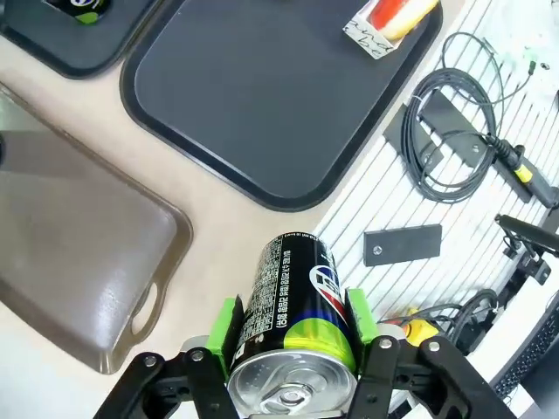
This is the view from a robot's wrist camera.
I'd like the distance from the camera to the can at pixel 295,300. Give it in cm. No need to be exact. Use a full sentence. The picture puts the can at pixel 295,300 at a depth of 12 cm.
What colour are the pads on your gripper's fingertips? The pads on your fingertips are bright green.
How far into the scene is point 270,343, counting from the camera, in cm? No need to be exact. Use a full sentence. From the viewpoint of this photo, point 270,343 is 10 cm away.
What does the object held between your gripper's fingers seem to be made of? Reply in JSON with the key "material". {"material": "metal"}
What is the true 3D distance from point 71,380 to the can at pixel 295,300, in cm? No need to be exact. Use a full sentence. The actual distance between point 71,380 and the can at pixel 295,300 is close to 51 cm.
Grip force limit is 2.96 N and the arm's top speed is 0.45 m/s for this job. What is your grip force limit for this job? 2.96 N
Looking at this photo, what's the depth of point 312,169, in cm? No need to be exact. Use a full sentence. Point 312,169 is at a depth of 34 cm.
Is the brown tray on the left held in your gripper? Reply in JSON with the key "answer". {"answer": "no"}
